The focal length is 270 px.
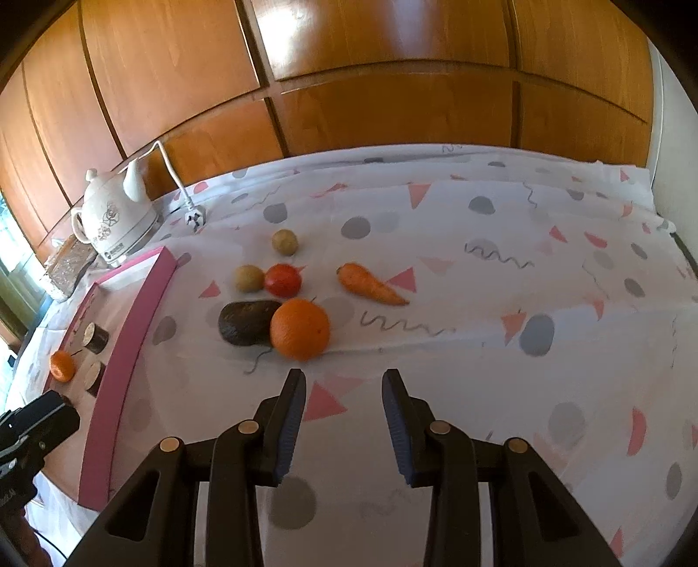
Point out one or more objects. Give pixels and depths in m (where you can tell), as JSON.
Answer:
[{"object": "carrot", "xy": [371, 285], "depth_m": 0.198}, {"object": "dark avocado", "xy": [247, 323], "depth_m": 0.176}, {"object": "pink-rimmed tray", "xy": [131, 345], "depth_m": 0.193}, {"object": "white teapot-shaped kettle", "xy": [111, 218]}, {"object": "tomato", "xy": [282, 280], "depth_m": 0.207}]

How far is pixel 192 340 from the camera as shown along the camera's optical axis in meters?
0.203

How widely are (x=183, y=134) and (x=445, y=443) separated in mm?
565

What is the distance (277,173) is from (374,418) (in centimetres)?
39.3

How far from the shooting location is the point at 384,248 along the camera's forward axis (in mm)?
238

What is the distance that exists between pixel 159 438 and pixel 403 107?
48.2 cm

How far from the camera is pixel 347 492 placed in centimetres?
11.4

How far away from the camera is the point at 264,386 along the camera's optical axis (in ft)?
0.547

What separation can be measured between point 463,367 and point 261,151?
0.442 meters

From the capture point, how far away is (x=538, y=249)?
0.201 meters

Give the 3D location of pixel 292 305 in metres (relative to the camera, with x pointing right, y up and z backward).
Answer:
(-0.031, -0.001, -0.167)

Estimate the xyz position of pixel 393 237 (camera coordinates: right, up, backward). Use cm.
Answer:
(4.8, 6.2, -24.6)

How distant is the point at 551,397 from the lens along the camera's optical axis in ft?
0.394

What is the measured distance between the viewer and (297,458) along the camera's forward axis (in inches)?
5.15

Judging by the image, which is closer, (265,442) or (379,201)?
(265,442)

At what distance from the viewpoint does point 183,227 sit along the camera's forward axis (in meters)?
0.368

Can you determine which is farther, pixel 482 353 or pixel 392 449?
pixel 482 353

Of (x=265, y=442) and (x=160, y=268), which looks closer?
(x=265, y=442)
